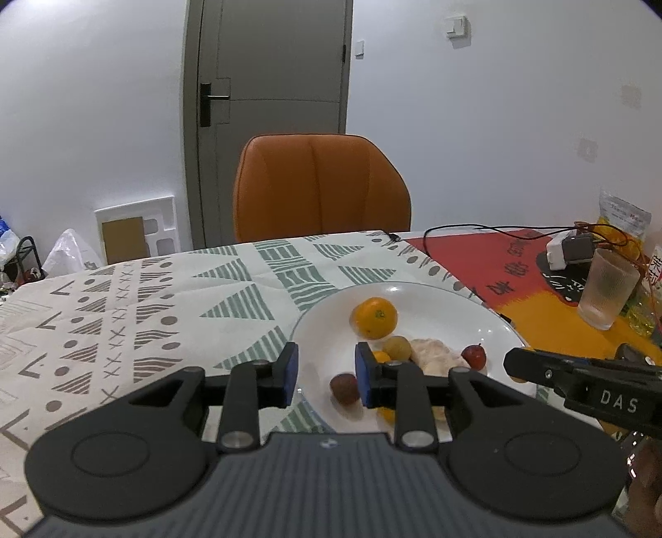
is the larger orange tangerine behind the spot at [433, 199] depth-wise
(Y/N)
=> N
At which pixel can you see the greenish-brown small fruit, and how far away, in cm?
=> [396, 349], 24.4 centimetres
